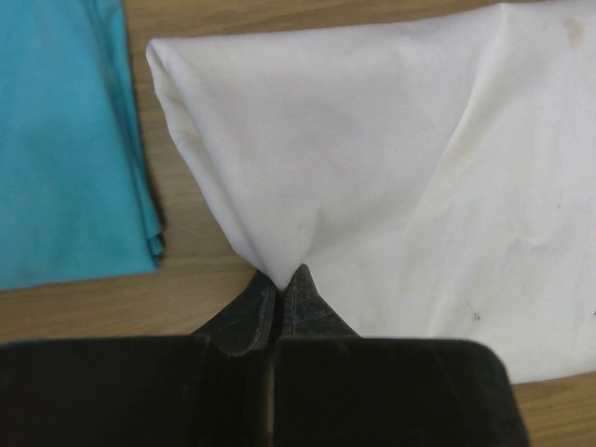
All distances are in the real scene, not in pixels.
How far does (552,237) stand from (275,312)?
0.663 ft

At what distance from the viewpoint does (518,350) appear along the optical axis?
22.3 cm

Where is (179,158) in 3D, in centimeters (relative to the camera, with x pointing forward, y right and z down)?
(21.2, -7.1, -4.1)

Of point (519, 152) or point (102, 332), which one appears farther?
point (102, 332)

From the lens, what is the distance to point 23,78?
17.9 cm

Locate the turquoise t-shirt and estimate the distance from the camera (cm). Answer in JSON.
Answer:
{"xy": [65, 140], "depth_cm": 18.6}

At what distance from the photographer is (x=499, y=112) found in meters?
0.20

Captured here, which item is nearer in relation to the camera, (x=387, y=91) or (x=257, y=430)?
(x=257, y=430)

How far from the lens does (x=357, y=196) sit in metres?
0.19

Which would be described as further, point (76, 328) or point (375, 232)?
point (76, 328)

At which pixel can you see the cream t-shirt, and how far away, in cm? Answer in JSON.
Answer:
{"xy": [400, 177], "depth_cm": 19.4}

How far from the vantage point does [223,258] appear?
0.23 meters

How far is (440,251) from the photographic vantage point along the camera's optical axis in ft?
0.70

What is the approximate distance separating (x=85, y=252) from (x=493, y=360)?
8.56 inches

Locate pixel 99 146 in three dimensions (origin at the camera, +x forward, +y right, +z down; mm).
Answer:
(189, -105, -43)

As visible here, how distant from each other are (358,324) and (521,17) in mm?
189

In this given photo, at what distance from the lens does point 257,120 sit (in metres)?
0.17

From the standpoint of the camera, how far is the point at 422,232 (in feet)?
0.69
